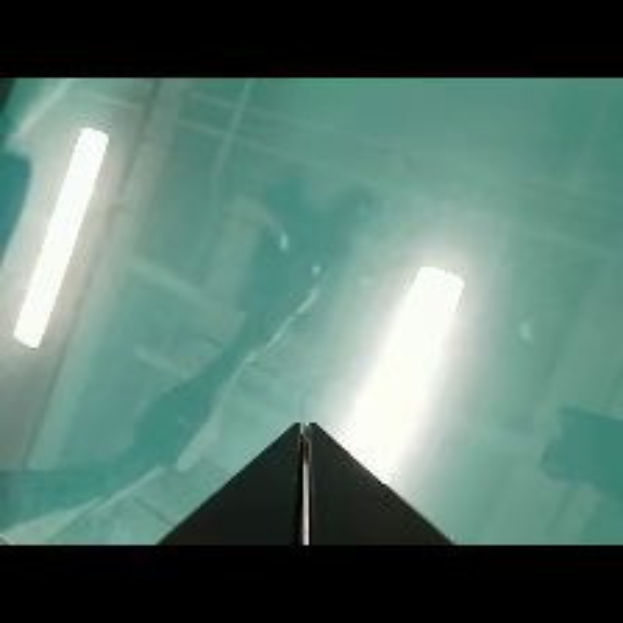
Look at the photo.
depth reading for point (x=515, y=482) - 38.9 cm
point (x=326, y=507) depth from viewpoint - 11.9 cm
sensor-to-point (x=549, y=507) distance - 37.9 cm
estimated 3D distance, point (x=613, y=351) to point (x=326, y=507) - 31.3 cm
